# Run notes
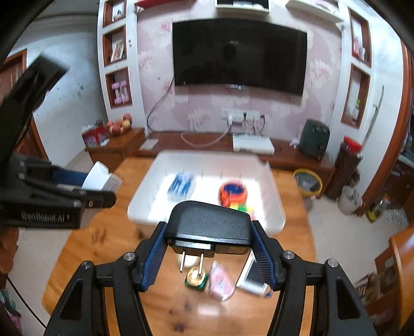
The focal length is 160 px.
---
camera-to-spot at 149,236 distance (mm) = 325
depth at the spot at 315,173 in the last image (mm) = 1089
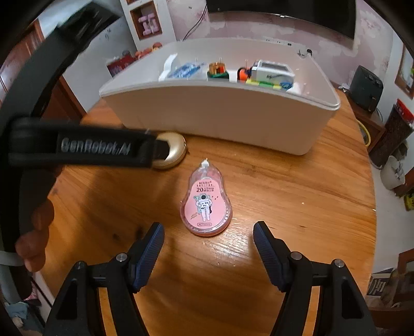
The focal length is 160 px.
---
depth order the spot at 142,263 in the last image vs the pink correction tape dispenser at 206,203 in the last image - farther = pink correction tape dispenser at 206,203 in the last image
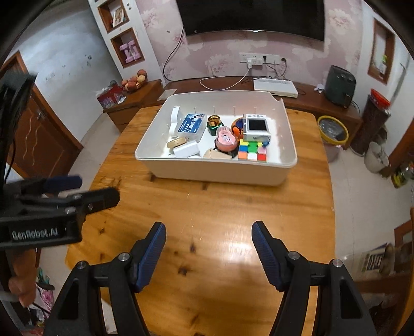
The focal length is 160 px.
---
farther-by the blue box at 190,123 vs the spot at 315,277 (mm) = 332
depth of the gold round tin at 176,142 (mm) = 361
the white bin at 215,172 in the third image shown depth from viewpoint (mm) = 290
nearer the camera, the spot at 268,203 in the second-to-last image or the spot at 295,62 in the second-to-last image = spot at 268,203 in the second-to-last image
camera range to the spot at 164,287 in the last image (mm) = 240
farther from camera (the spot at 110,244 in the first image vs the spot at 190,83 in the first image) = spot at 190,83 in the first image
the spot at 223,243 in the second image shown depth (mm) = 139
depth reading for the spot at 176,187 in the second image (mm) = 173
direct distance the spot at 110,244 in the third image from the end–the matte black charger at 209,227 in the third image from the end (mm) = 337
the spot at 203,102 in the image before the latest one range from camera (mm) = 144
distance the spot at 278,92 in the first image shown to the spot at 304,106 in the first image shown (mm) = 272
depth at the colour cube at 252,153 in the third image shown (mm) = 288
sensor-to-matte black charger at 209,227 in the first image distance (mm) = 101
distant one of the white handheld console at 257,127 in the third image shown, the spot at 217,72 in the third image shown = spot at 217,72 in the third image shown
